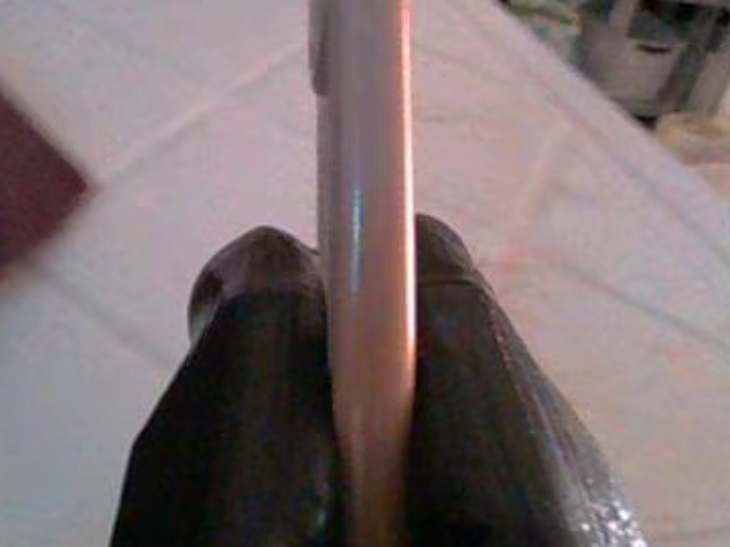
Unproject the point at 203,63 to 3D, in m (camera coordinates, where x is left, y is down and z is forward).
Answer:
(0.058, -0.076, 0.288)

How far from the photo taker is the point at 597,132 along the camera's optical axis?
0.311 meters

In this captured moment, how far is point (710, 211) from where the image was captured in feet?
0.911

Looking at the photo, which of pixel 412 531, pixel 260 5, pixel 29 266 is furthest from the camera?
pixel 260 5

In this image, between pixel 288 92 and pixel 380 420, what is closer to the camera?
pixel 380 420

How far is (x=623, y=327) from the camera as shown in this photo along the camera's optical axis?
21.8 cm

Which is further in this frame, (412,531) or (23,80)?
(23,80)

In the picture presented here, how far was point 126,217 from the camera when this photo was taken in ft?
0.669

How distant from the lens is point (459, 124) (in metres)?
0.291

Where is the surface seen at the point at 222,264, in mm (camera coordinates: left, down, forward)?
(14, -1, 80)

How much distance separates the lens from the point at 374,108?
0.071 metres

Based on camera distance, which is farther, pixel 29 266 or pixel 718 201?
pixel 718 201

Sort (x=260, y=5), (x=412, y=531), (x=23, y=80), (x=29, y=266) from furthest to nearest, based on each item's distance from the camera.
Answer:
1. (x=260, y=5)
2. (x=23, y=80)
3. (x=29, y=266)
4. (x=412, y=531)

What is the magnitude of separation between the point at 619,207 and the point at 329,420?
222 mm

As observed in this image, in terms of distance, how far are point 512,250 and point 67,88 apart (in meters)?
0.148

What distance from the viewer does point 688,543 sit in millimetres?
168

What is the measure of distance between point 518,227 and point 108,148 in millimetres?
121

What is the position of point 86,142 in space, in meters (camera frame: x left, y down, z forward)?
(0.080, -0.038, 0.229)

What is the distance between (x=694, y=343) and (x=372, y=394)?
0.575 feet

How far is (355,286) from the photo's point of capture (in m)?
0.067

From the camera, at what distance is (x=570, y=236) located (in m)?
0.247

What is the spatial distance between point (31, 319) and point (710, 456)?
0.147 m
